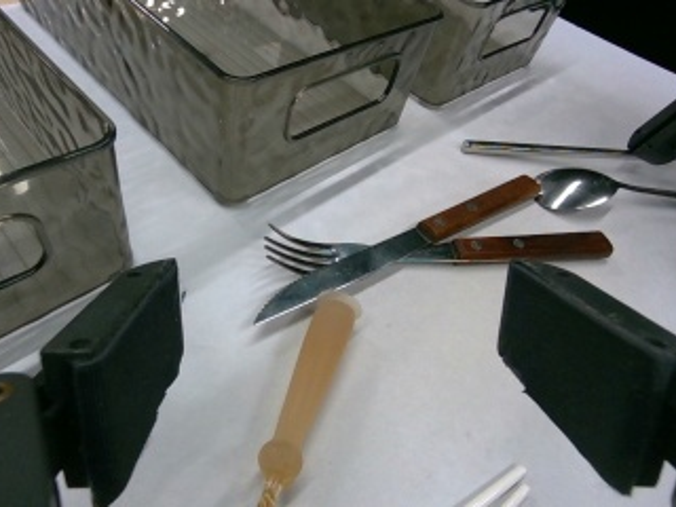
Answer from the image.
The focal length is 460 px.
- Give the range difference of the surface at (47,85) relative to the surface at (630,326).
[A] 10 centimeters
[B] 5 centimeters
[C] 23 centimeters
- [A]
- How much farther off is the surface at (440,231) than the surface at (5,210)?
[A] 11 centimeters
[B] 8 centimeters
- [A]
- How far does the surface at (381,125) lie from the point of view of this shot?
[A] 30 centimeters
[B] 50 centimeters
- [A]
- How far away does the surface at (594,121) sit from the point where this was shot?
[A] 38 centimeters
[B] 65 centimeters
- [A]
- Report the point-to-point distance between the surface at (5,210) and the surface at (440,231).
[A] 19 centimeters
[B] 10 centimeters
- [A]
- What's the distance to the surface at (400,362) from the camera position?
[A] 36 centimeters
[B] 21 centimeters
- [B]
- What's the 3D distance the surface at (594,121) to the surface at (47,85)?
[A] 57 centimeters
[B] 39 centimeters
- [B]
